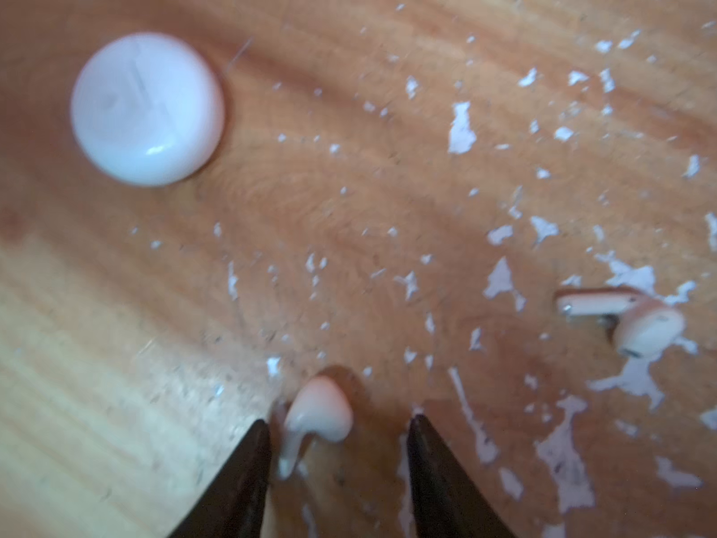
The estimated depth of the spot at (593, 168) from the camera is 11.5 centimeters.
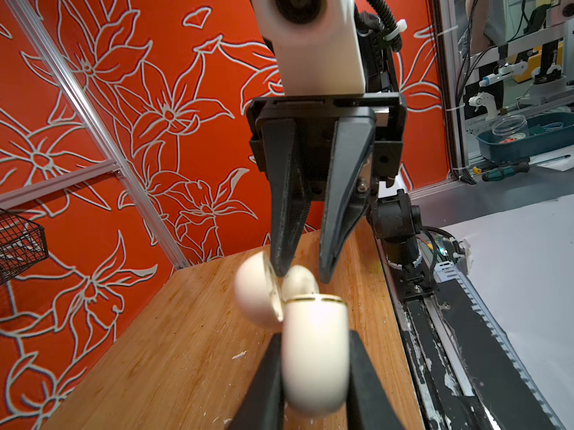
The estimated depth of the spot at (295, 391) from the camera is 6.8 centimeters.
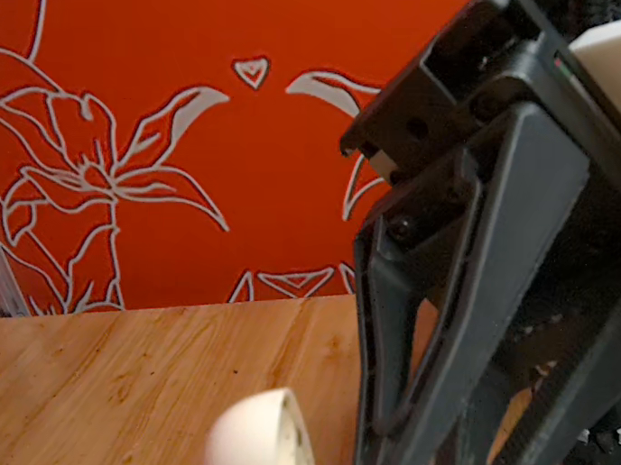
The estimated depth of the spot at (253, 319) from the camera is 74.5 centimeters.
